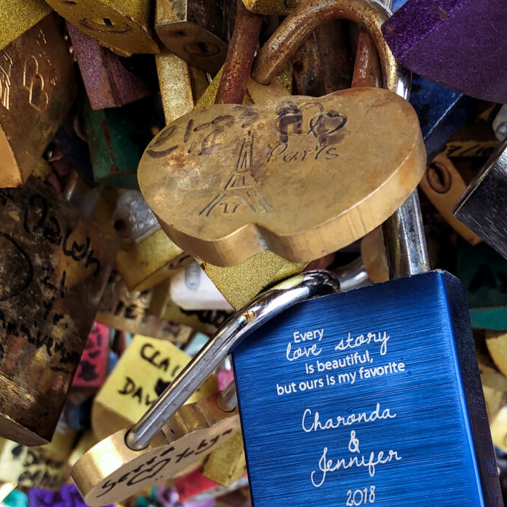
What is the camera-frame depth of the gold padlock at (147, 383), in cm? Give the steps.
Edges: (91, 426), (215, 376)
True span across the line of sight ≈ 5.2 cm
Span in the image = √((215 - 91)² + (426 - 376)²) = 134 px
Focal length ≈ 700 px
Depth = focal length × true span / span in the image = 700 × 5.2 / 134 = 27.2 cm
